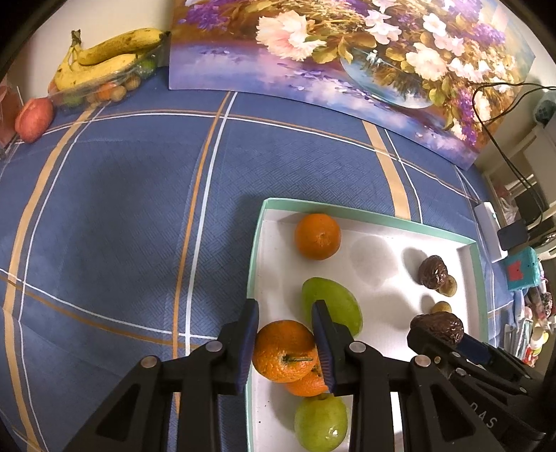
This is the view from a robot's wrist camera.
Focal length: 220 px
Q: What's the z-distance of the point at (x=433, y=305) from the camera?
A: About 19 centimetres from the camera.
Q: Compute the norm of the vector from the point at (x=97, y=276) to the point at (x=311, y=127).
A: roughly 28 centimetres
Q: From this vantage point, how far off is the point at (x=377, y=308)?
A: I'd say 17 centimetres.
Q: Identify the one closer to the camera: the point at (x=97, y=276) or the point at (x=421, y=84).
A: It's the point at (x=97, y=276).
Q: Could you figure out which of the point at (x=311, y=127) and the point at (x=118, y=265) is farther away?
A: The point at (x=311, y=127) is the farther one.
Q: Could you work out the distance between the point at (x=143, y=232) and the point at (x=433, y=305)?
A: Best guess: 30 centimetres.
